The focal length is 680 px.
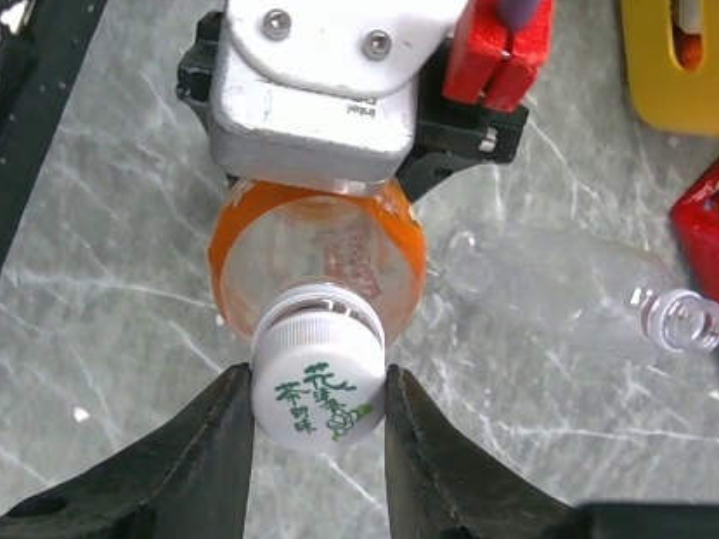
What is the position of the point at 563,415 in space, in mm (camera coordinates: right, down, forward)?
(175, 125, 583)

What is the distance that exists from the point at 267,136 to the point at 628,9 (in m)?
0.461

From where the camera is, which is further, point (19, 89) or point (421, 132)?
point (19, 89)

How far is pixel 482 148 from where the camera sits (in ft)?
0.489

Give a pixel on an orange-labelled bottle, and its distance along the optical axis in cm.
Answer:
(316, 243), 17.6 cm

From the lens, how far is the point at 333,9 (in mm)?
136

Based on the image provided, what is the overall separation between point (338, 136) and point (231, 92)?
2.2cm

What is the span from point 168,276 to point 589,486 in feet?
1.383

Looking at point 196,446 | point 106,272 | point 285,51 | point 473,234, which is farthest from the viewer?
point 473,234

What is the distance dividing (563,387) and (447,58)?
1.590 feet

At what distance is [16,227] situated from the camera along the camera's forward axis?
39.9cm

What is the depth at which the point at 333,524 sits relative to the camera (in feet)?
1.681

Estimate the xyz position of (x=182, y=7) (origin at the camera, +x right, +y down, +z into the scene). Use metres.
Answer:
(-0.105, -0.155, 0.408)

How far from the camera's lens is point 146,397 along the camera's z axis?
43.9cm

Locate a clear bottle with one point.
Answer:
(563, 278)

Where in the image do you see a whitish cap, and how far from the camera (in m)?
(317,382), 0.143 m

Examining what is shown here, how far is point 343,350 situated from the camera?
0.463 feet

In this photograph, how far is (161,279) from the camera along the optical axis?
0.430m

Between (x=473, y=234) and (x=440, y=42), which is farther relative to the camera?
(x=473, y=234)

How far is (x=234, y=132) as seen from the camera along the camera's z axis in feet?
0.437
